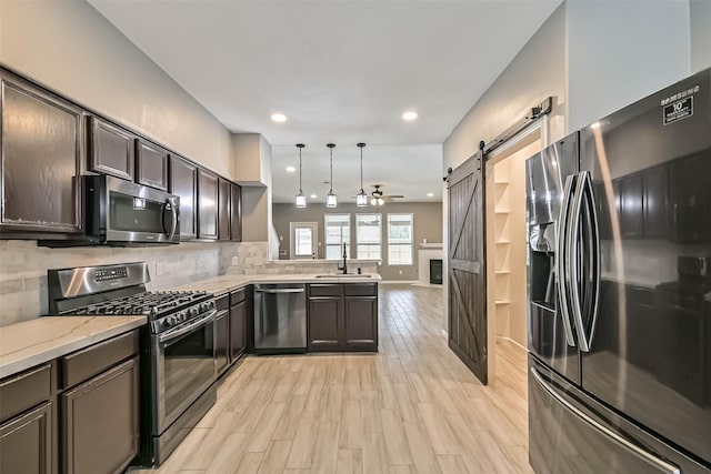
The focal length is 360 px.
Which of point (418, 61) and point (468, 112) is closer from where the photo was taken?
point (418, 61)

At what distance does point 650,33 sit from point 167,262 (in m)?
4.09

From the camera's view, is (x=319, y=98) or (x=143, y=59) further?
(x=319, y=98)

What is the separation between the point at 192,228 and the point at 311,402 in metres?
2.00

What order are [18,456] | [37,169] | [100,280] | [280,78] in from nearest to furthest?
[18,456], [37,169], [100,280], [280,78]

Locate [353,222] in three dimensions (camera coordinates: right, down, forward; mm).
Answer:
(-56, -483, 12047)

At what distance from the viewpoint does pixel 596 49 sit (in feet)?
6.82

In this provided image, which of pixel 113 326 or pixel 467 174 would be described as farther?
pixel 467 174

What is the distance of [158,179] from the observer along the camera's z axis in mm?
2898

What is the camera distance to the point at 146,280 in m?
3.04

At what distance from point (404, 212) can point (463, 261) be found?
27.1ft

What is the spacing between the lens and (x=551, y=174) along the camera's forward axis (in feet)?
5.84

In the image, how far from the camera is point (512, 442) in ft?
7.93

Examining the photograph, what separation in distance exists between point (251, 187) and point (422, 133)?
2.42 metres

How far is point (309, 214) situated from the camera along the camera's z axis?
1195 cm

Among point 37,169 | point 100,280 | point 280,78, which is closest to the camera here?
point 37,169

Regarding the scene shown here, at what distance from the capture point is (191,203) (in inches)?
139

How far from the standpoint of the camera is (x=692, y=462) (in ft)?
3.52

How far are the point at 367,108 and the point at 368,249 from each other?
28.0ft

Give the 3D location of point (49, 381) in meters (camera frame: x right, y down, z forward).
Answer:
(-1.29, 0.61, 1.51)

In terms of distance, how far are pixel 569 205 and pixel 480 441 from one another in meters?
1.77

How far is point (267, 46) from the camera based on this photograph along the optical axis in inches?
102

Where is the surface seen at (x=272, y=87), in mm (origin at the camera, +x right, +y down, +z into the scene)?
(-746, -1351, 3242)
